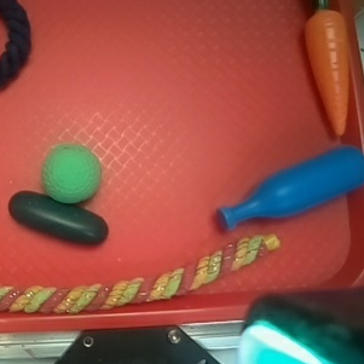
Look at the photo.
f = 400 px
point [275, 132] distance to camera (centimetres) = 32.9
estimated depth of point [282, 42] (centimetres) = 34.3
point [115, 1] observed depth (centimetres) = 31.7
far object point [92, 247] vs point [246, 87] = point [246, 87]
point [69, 123] depth (centimetres) = 29.2
point [22, 99] depth from viewpoint (centimetres) = 28.6
